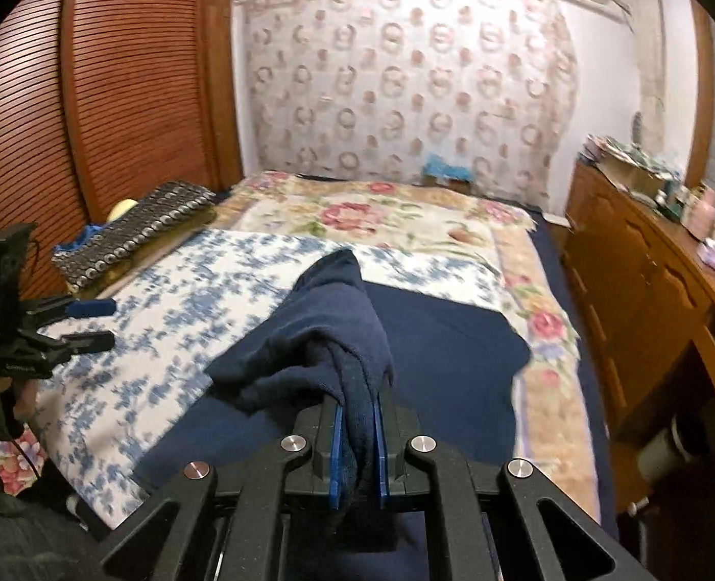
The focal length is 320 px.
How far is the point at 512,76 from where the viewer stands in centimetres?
141.2

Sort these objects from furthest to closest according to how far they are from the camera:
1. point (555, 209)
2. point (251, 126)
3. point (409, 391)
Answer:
1. point (251, 126)
2. point (555, 209)
3. point (409, 391)

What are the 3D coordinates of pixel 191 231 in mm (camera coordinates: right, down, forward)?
(-303, -111, 516)

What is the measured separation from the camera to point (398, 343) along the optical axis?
11.09 inches

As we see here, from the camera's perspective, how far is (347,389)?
0.103 meters

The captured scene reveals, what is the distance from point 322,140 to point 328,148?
0.073m

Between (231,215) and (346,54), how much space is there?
55.14 inches

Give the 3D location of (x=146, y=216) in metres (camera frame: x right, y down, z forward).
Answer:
(-0.374, -0.135, 0.460)

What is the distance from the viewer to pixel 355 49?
5.262 ft

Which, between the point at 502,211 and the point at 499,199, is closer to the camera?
the point at 502,211

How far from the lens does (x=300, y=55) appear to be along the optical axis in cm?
169.4

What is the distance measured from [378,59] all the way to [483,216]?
1298 millimetres

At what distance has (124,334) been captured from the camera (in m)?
0.314

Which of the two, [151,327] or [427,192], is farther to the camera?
[427,192]

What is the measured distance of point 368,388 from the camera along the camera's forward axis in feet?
0.342

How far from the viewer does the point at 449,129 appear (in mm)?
1761

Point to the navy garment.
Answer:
[339,323]

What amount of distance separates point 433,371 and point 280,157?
7.604 ft
